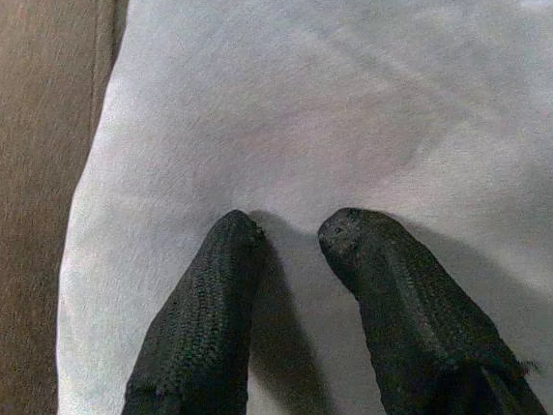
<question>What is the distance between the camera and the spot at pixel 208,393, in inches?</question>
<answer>2.3 inches.</answer>
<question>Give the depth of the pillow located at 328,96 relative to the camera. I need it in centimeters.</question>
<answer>10.8 centimeters.</answer>
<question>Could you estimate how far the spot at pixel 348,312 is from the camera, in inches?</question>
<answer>3.9 inches.</answer>
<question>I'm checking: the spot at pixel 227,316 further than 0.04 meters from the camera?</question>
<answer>Yep.</answer>
